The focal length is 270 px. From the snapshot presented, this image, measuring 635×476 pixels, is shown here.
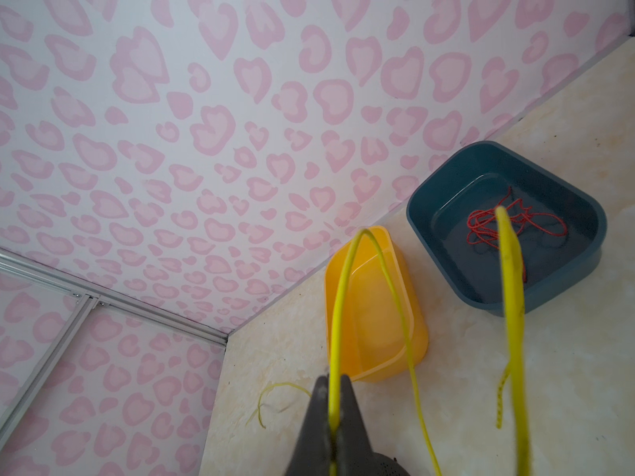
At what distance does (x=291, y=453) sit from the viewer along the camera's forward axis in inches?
19.03

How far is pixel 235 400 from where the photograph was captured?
701 millimetres

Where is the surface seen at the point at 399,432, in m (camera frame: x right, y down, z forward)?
(0.113, 0.250, 0.359)

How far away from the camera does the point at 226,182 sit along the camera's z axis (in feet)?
1.89

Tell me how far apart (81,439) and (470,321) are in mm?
861

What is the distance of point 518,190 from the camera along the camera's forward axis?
38.3 cm

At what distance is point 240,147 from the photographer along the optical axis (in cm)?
52.5

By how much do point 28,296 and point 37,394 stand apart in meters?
0.23

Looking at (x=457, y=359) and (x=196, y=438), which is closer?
(x=457, y=359)

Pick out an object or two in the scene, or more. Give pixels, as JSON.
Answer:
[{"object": "yellow wire", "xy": [512, 308]}]

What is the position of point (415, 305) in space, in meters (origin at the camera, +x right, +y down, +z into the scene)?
(0.147, 0.094, 0.389)

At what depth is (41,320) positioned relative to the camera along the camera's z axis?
27.11 inches

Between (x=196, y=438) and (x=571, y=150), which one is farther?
(x=196, y=438)

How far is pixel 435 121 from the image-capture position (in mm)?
485

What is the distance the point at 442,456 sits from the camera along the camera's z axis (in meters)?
0.31

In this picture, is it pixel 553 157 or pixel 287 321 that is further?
pixel 287 321

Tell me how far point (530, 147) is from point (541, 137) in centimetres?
1.9

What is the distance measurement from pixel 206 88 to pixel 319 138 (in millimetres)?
206
